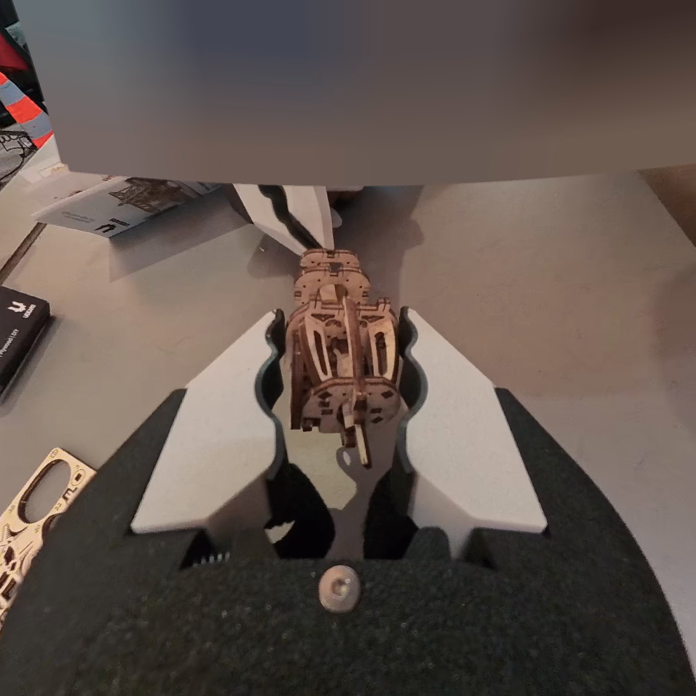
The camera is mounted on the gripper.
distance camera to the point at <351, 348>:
115 mm
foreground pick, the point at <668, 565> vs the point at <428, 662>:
the point at <428, 662>
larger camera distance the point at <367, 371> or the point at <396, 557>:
the point at <396, 557>
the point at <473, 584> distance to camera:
50 mm
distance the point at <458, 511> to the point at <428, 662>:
25 mm
